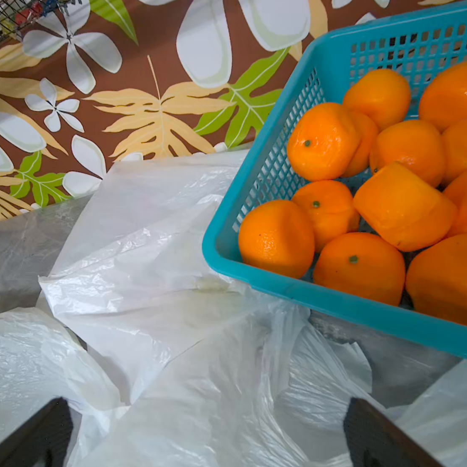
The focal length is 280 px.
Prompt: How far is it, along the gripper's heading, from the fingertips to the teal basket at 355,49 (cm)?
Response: 37 centimetres

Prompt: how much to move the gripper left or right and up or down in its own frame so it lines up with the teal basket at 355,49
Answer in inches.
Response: 7 inches to the right and 6 inches up

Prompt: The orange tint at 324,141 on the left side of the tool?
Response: No

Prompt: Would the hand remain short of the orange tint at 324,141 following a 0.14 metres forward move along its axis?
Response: Yes

